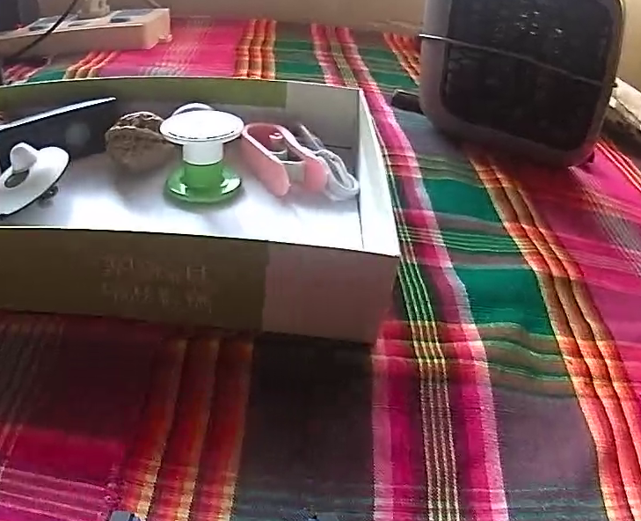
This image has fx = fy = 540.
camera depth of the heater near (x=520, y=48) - 284 mm
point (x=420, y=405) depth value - 157 mm
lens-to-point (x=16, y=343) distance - 156 mm
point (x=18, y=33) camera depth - 426 mm
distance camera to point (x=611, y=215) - 295 mm
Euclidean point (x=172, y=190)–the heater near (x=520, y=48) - 212 mm
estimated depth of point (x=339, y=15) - 594 mm
